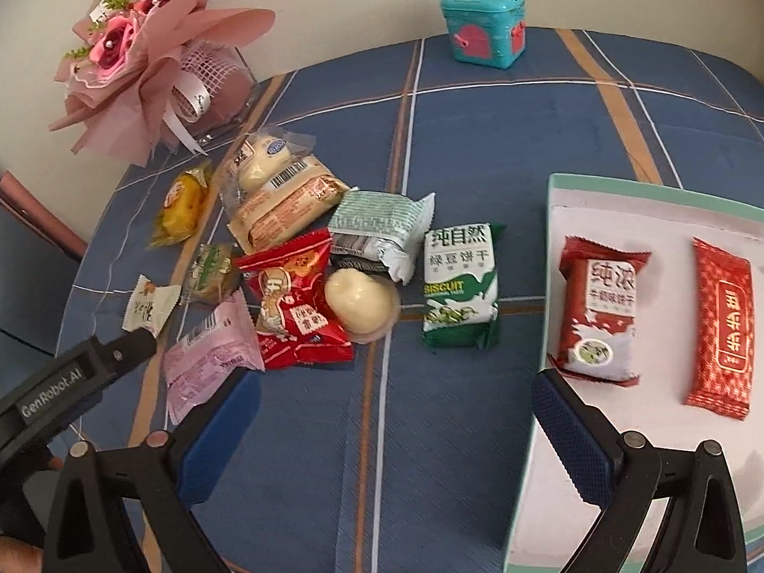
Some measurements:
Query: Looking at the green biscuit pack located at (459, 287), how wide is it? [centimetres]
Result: 4.2 centimetres
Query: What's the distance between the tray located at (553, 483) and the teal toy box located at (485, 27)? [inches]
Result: 15.2 inches
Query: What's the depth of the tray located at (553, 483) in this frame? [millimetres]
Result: 134 millimetres
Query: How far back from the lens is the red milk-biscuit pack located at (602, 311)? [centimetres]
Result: 14.5 centimetres
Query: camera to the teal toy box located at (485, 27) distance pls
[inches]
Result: 10.1 inches
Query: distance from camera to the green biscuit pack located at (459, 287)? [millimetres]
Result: 176 millimetres
